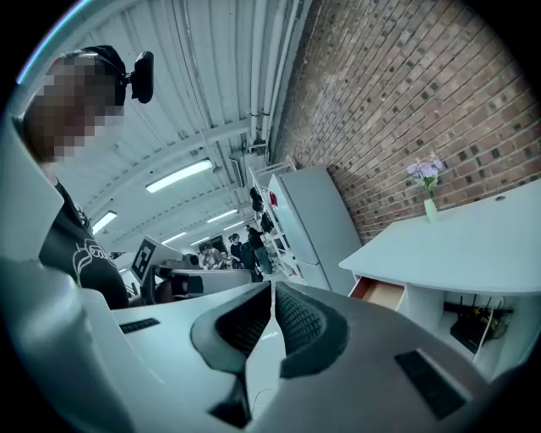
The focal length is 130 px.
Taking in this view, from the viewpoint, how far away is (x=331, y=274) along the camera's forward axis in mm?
1023

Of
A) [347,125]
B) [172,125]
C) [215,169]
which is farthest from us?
[215,169]

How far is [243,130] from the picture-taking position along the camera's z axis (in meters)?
1.856

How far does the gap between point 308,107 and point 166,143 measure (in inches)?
83.80

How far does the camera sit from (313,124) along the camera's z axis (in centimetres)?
119.2

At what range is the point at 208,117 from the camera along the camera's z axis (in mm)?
1533

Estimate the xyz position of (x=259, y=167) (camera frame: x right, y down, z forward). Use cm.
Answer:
(-30.7, -116.9, 296.2)

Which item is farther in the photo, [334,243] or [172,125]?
[172,125]

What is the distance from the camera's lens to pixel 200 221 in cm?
442.0

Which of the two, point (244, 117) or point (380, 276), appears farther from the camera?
point (244, 117)

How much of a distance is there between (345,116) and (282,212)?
1.056 m

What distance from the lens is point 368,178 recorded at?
88.0cm

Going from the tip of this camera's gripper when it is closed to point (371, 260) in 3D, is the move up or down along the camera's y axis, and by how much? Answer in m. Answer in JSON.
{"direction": "down", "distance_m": 0.167}

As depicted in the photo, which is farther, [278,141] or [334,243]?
[278,141]

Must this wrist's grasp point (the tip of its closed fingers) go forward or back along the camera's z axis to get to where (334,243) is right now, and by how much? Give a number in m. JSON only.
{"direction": "forward", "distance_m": 0.974}

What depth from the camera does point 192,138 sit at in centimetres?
168.3

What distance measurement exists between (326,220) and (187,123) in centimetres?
228.7

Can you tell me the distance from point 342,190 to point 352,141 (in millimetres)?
502

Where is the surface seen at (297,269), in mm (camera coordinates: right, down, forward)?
(329, 669, 1525)

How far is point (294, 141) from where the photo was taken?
167.1cm

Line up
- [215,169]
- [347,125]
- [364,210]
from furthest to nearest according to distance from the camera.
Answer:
[215,169] > [364,210] > [347,125]

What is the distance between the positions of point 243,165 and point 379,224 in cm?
261.2

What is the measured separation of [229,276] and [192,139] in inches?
93.57

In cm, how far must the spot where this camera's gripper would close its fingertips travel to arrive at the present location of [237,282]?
4.1

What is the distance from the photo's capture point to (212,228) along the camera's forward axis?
14.683ft

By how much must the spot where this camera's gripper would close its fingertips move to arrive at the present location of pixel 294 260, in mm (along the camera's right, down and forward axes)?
(294, 510, 1444)

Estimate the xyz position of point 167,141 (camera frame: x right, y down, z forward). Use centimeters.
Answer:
(-165.7, -119.1, 152.9)
